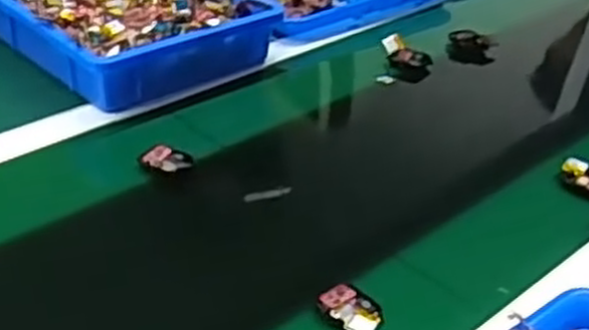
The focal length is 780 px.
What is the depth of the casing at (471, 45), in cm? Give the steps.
Edges: (446, 45), (496, 45)
Real span ~ 6.1 cm
Span in pixels = 496 - 446 = 50 px
Depth = focal length * real span / span in pixels = 780 * 6.1 / 50 = 95.2 cm
